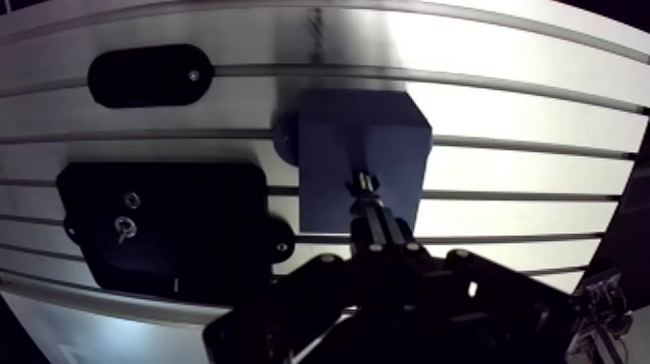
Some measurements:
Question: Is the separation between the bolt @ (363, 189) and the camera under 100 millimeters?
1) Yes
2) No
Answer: 2

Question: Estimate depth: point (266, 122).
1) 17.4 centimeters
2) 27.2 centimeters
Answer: 2

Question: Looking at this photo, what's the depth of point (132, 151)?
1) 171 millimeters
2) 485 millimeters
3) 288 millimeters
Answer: 3

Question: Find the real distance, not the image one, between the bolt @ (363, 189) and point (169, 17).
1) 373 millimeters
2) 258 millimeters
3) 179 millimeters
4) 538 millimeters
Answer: 3

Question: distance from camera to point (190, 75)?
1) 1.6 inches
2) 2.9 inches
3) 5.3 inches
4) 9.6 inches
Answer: 4

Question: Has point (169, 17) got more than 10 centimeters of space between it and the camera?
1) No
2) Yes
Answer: 2

